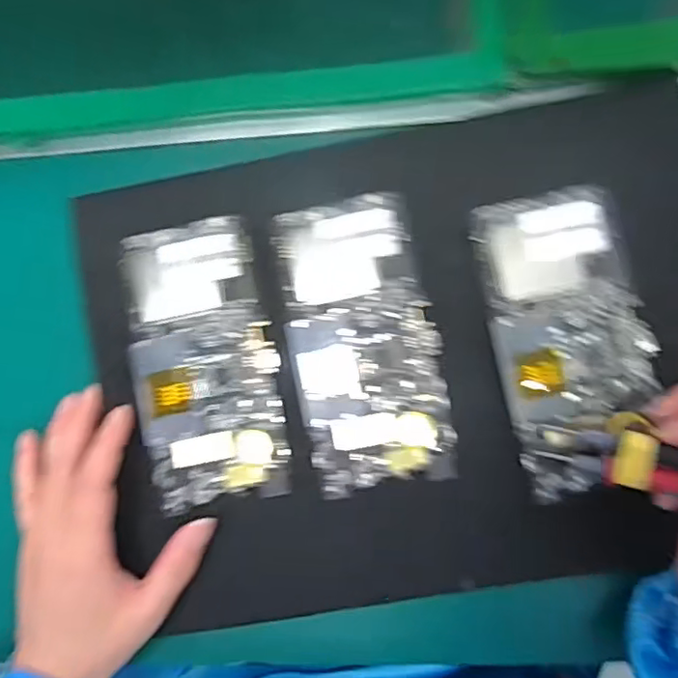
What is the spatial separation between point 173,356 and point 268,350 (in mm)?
53

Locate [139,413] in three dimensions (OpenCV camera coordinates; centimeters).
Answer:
(-10.9, 4.1, 33.0)

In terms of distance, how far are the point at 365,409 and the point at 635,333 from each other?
0.145 metres

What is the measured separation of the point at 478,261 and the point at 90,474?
231mm

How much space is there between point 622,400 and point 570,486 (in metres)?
0.051

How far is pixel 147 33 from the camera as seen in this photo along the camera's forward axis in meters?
0.386

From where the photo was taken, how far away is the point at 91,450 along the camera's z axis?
12.47 inches

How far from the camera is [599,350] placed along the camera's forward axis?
12.43 inches

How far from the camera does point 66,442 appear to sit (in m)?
0.333

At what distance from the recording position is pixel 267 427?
32.8 centimetres

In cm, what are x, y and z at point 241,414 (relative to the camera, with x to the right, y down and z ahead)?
(-5.3, 4.1, 33.1)

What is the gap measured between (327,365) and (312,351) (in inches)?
0.45

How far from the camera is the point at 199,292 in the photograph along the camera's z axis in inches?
13.30

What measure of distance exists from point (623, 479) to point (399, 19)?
0.264 meters

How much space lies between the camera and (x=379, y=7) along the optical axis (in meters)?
0.335

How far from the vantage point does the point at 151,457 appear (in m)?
0.329

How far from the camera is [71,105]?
0.363 metres

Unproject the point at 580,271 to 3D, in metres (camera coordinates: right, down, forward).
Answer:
(0.127, -0.035, 0.319)
